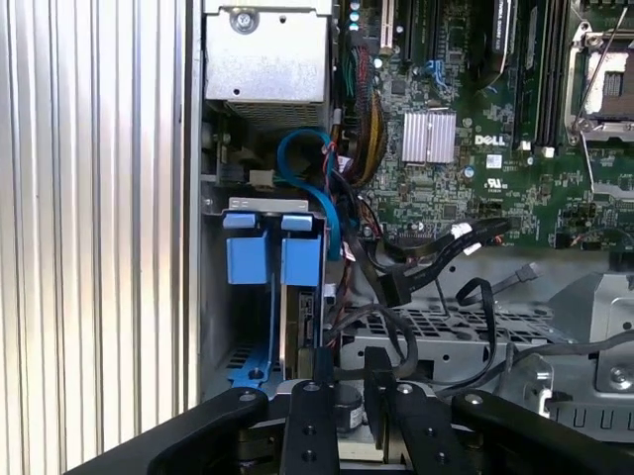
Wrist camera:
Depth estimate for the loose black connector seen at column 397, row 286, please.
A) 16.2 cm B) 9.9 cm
A)
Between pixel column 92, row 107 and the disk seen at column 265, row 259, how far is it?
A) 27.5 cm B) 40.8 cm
A)
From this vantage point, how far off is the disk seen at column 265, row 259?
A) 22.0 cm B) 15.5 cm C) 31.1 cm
A)
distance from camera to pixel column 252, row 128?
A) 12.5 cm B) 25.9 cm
B)
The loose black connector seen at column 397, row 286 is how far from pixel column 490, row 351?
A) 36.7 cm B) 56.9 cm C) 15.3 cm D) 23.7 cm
C)
